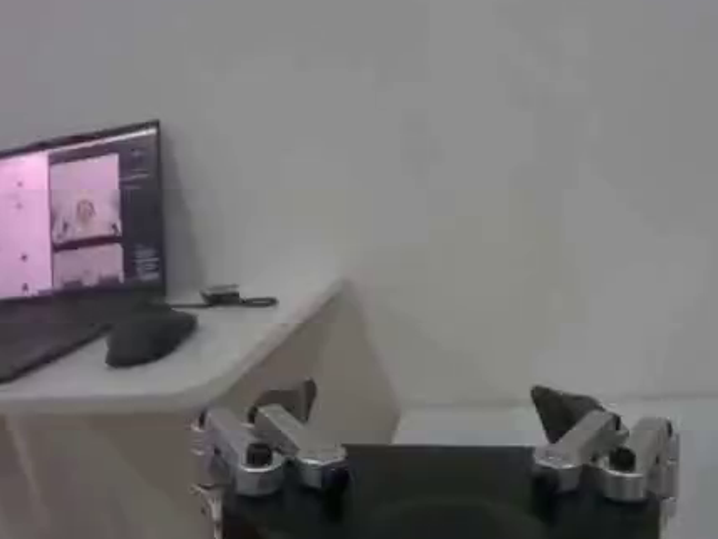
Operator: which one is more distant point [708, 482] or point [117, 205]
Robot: Farther: point [117, 205]
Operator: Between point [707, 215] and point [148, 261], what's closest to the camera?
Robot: Point [707, 215] is closer to the camera.
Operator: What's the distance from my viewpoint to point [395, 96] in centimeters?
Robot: Point [395, 96] sits about 69 centimeters away.
